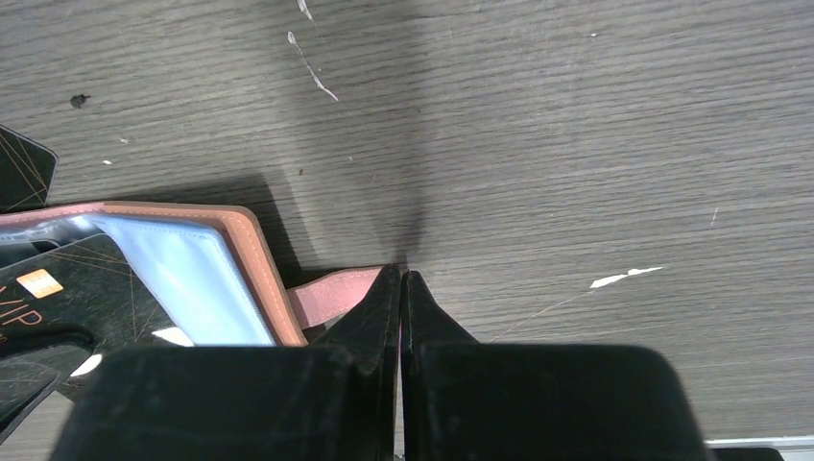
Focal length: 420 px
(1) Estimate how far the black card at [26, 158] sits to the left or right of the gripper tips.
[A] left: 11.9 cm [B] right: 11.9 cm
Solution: A
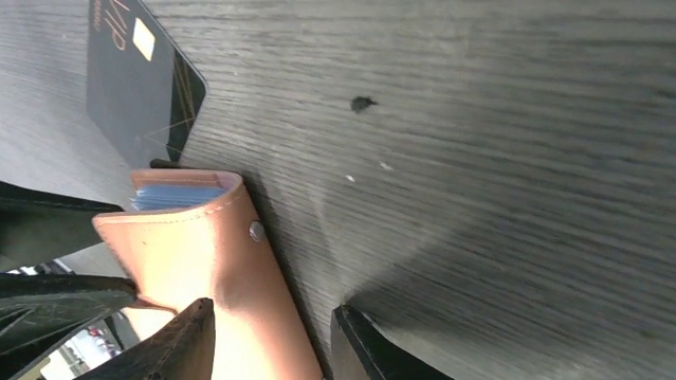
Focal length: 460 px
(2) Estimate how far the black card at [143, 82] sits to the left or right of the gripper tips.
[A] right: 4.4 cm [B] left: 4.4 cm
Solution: B
